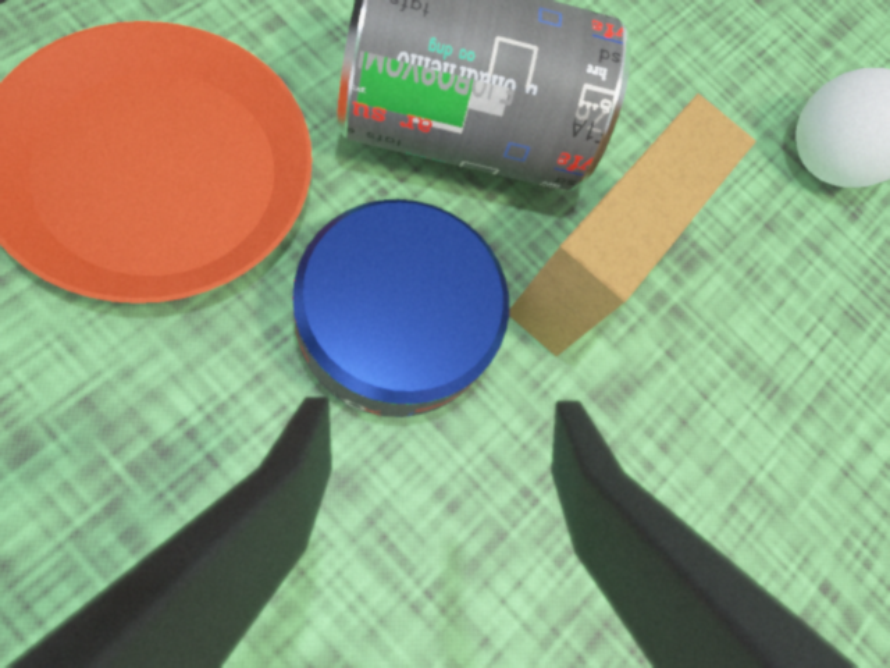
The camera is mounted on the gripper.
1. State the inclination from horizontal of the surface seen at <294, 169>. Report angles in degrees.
42
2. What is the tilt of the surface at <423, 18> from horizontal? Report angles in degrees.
15
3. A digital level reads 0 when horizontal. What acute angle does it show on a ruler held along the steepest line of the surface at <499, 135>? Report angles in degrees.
70
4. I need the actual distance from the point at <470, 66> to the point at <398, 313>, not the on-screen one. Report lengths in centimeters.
9.8
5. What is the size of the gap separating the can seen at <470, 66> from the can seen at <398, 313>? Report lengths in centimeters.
2.4
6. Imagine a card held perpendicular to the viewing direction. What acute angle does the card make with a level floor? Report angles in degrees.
20
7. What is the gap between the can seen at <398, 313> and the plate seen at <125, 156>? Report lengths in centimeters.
1.3
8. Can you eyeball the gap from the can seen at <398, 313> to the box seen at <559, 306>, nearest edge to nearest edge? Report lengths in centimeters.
0.7
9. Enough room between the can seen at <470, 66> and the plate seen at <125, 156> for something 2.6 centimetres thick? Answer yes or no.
no
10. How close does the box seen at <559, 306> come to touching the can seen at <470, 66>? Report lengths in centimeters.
1.1
